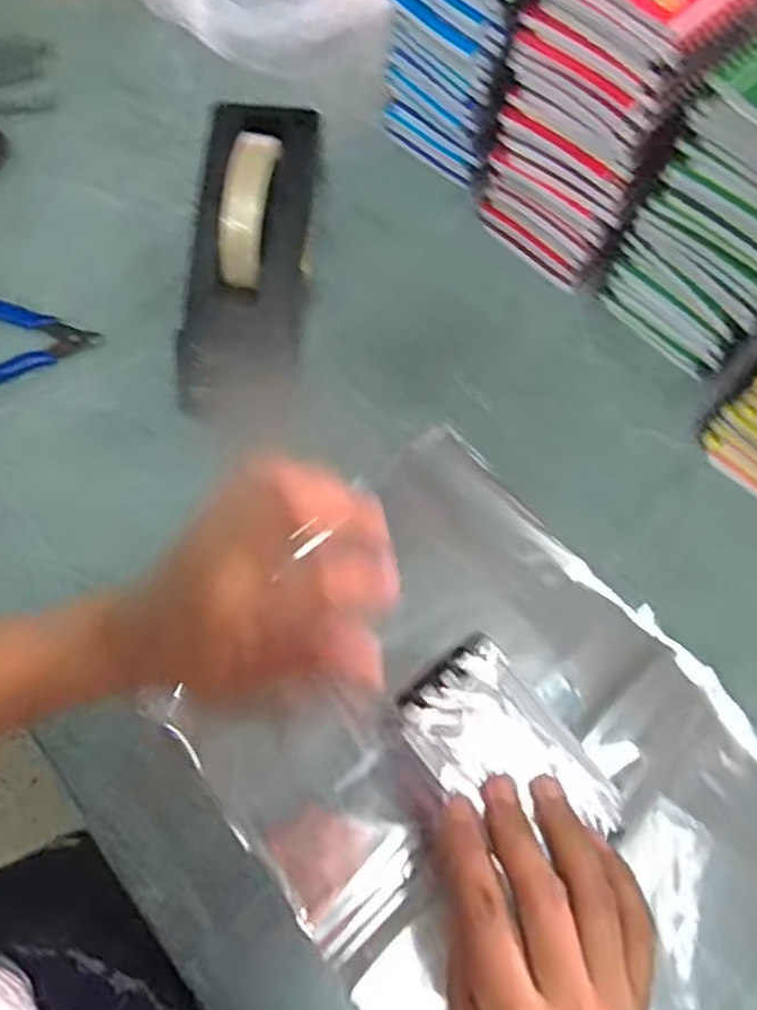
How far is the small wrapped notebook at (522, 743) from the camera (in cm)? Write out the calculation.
Endpoints: (451, 649), (611, 839)
True size ≈ 10.3 cm
Size in pixels = sqrt((611 - 451)^2 + (839 - 649)^2) = 248 px
Focal length ≈ 770 px
Distance = focal length * true size / size in pixels = 770 * 10.3 / 248 = 32.0 cm
